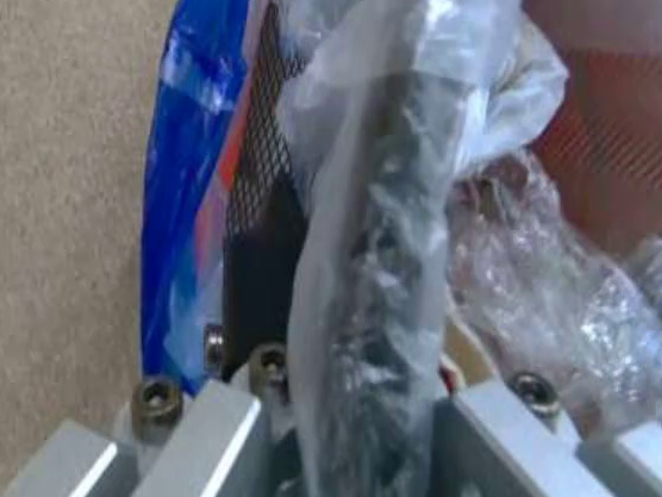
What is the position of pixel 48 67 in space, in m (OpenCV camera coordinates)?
(-0.174, -0.083, 0.333)

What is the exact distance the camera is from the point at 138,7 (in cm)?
37.4

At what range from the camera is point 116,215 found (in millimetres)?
361

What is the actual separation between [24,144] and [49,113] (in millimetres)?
21

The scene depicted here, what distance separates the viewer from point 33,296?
0.33m

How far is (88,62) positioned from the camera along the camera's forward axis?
0.35 m

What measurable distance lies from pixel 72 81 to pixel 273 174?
0.800 ft

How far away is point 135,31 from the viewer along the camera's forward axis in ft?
1.22

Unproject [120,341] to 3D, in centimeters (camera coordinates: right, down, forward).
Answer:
(-13.5, 4.5, 36.0)

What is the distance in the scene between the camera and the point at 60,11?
0.34 meters

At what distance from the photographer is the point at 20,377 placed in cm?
32.2

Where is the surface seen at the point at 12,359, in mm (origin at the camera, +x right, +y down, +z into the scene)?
(-187, 49, 319)

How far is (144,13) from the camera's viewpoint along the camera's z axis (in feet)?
1.24

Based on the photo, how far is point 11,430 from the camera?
31.8cm
